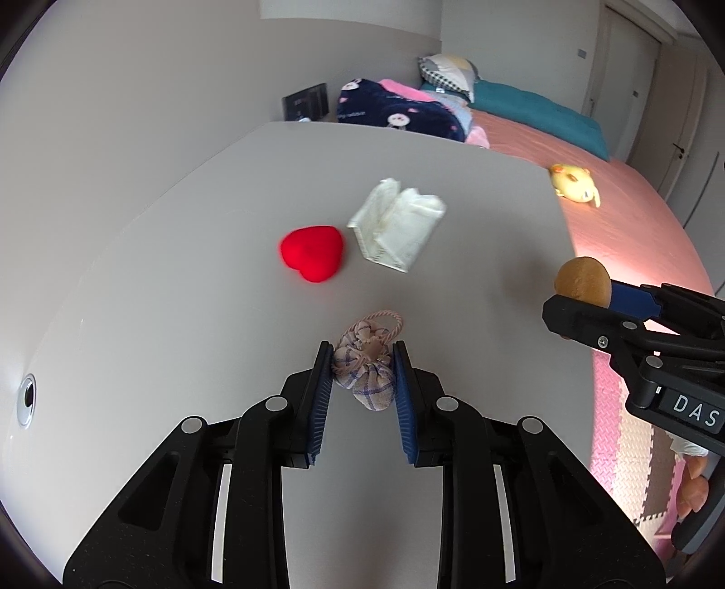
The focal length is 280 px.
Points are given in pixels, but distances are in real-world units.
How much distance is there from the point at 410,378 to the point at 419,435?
24 mm

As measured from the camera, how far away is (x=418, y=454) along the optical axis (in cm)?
6.5

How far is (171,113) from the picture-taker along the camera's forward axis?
24.7 centimetres

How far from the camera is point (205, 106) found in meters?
0.29

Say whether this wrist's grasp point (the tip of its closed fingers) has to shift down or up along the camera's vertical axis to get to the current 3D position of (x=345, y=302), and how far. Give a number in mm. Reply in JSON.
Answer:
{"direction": "up", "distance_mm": 26}

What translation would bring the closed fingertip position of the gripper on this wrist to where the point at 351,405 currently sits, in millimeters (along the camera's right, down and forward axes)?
(-6, 27, 11)

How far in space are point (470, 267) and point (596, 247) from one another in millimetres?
801

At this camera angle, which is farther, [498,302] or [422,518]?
[498,302]

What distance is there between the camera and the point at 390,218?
20.0cm

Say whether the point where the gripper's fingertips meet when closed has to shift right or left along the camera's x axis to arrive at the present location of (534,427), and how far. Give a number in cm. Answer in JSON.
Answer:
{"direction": "right", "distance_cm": 4.9}

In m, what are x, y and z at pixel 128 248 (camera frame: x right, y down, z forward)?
(-0.261, -0.046, 0.225)

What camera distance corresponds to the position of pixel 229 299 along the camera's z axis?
185 mm

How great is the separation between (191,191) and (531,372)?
391 mm

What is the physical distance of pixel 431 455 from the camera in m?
0.07

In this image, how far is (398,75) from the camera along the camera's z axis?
39.62 inches

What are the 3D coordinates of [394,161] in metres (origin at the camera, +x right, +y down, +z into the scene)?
(0.037, -0.154, 0.311)

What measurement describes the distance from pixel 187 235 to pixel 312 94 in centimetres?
48.2

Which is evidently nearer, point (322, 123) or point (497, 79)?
point (322, 123)

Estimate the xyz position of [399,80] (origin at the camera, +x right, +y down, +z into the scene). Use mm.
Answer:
(173, -1001, 1058)

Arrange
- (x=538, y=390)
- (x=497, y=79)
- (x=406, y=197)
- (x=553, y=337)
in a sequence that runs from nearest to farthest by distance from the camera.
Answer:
(x=538, y=390) → (x=553, y=337) → (x=406, y=197) → (x=497, y=79)

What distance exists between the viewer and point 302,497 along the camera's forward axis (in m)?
0.11

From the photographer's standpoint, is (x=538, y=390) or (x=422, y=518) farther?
(x=538, y=390)

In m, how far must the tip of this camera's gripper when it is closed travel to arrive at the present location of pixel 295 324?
0.06

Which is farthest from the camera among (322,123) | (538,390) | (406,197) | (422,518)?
(322,123)

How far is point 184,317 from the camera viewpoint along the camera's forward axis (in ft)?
0.57

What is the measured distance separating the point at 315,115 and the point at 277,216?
17.98 inches

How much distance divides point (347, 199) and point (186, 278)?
0.16m
